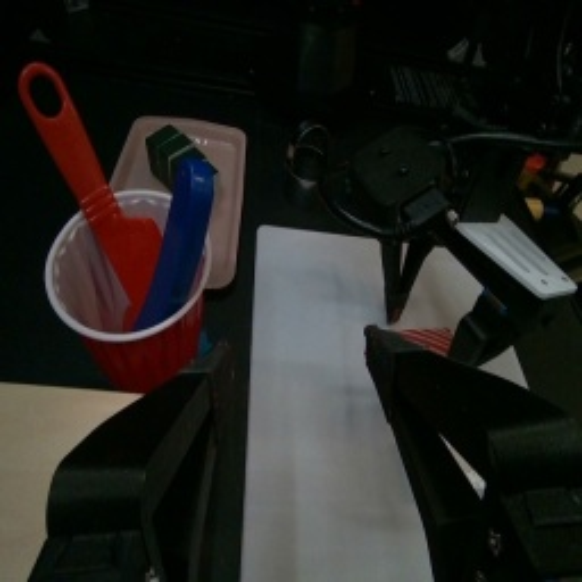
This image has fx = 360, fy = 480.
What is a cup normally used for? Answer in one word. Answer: Drinking
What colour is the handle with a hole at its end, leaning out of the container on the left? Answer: Red
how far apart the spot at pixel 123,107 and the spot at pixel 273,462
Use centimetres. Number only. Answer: 41.3
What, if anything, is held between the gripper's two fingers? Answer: Nothing
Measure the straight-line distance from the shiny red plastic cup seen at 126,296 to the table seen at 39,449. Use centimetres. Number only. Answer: 12.4
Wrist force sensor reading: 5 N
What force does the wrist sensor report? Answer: 5 N
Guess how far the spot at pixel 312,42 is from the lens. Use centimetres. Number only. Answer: 49.2
